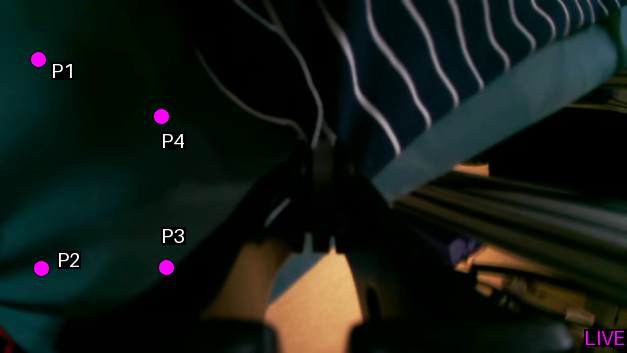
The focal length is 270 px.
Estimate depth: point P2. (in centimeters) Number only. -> 10.6
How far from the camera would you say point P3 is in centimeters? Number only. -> 12.7
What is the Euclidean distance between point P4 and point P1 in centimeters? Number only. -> 4.3
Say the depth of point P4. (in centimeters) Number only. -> 11.4
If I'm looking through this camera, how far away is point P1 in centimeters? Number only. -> 9.4
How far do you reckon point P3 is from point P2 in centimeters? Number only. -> 4.6
